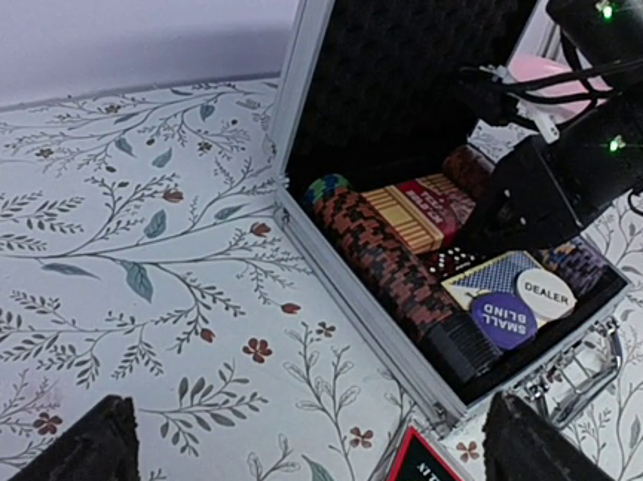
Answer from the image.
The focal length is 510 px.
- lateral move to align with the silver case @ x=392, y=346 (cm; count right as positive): +4.6
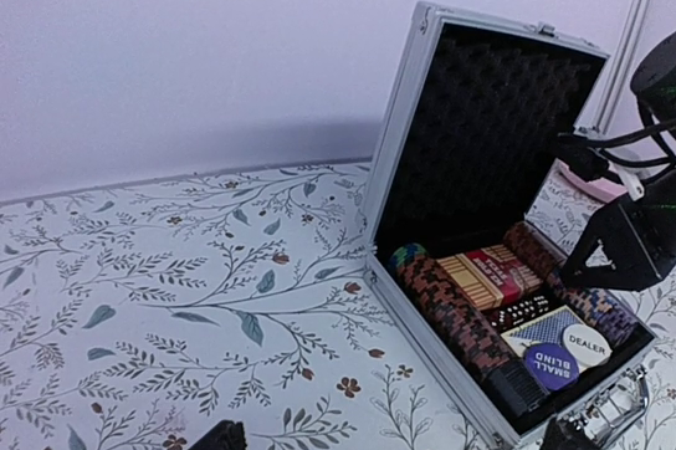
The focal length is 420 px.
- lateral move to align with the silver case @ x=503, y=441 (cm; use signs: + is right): +7.1
